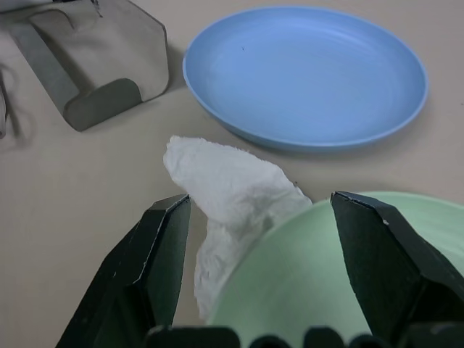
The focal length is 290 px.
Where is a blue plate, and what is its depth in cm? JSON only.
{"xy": [304, 73], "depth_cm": 25.3}
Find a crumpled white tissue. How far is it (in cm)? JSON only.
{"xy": [232, 188], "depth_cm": 13.4}
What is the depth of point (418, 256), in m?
0.064
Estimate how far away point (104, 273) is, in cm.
6.3
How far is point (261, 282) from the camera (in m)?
0.134
